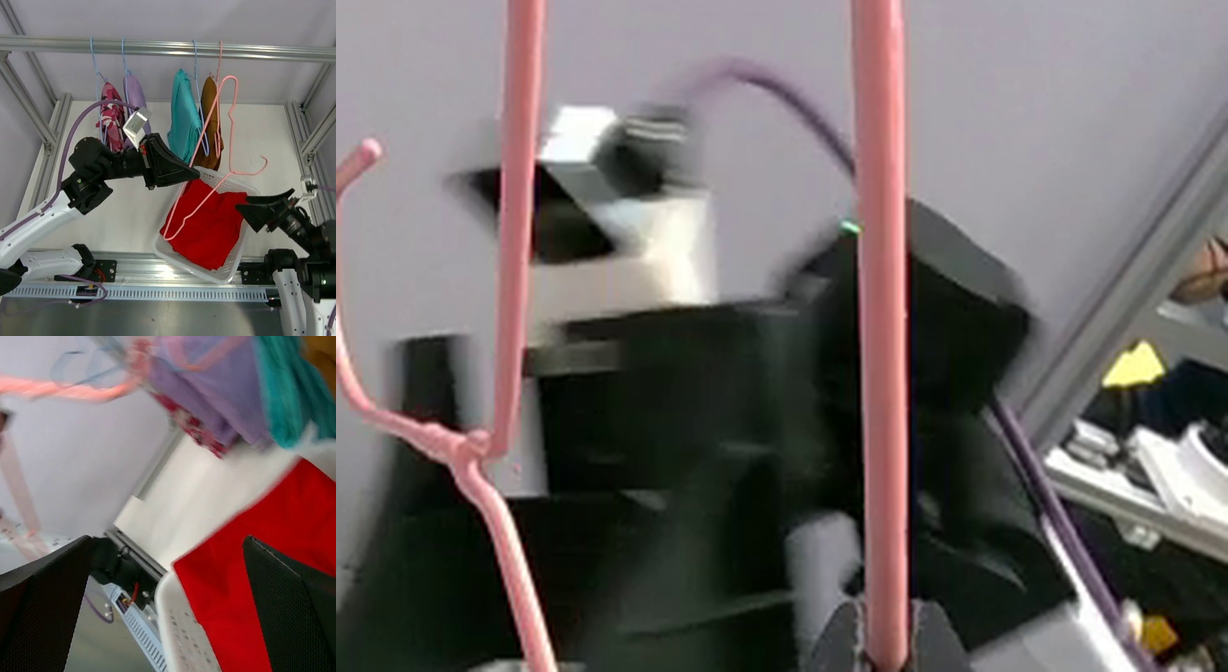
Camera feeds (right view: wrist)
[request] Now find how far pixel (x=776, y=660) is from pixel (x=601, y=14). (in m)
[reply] 0.437 meters
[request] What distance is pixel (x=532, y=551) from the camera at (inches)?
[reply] 15.1 inches
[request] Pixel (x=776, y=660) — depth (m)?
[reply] 0.338 meters
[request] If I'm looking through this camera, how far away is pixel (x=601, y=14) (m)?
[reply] 0.687 meters
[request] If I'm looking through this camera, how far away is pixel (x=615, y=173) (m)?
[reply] 0.376 meters
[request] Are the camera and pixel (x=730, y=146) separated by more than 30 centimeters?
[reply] yes
